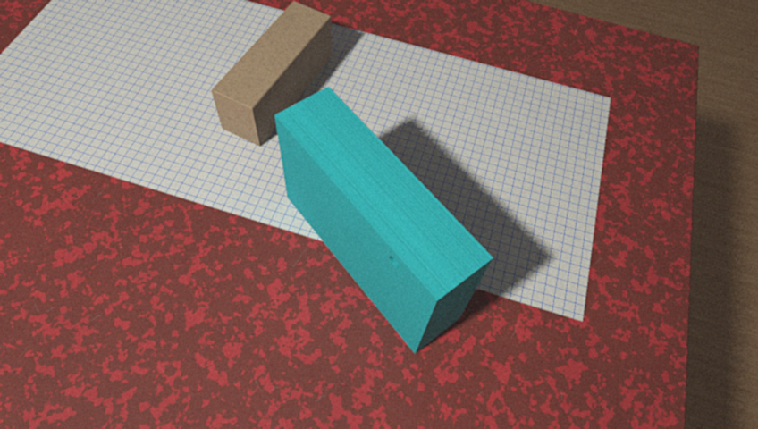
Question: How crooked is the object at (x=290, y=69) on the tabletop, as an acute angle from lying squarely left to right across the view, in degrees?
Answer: 63

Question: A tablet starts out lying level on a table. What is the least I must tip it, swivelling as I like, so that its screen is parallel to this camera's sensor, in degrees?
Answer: 30

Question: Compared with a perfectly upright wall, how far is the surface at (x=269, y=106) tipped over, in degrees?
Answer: 0

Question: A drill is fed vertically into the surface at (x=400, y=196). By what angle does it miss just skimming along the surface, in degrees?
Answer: 90

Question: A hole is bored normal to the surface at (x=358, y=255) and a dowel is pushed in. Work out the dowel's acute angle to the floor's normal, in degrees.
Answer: 90

